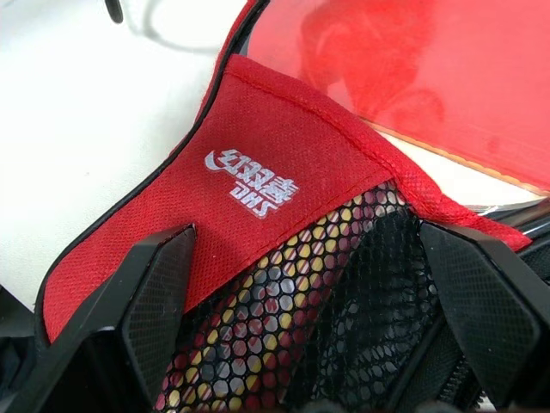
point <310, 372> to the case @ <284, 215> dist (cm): 4.3
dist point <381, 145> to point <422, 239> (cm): 3.1
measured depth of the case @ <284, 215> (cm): 10.1
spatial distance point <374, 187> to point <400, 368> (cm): 5.1
